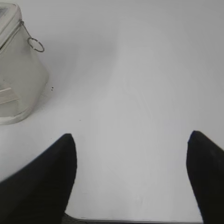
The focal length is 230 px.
Prompt: Is the bag near (10, 79) leftwards compared to the claw?
A. No B. Yes
Response: B

Prompt: Along the gripper's pointing direction, would the bag near (10, 79) lie beyond a 4 inches advance?
A. Yes B. No
Response: A

